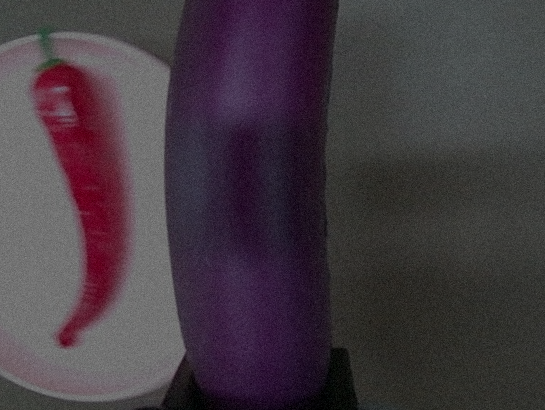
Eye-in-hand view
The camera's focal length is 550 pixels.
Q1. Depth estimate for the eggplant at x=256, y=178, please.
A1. 4.0 inches

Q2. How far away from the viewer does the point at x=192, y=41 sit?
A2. 4.1 inches

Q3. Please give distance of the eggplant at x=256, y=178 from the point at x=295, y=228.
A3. 0.5 inches

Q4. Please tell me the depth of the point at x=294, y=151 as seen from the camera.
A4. 4.0 inches

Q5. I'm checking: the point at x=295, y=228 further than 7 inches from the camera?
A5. no

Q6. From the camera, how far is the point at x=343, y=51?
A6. 10.8 inches

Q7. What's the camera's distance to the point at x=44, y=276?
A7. 13.0 inches

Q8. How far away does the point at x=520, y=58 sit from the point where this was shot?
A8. 10.0 inches

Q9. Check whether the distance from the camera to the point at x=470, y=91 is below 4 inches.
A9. no

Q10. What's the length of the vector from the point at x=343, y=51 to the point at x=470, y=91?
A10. 2.6 inches

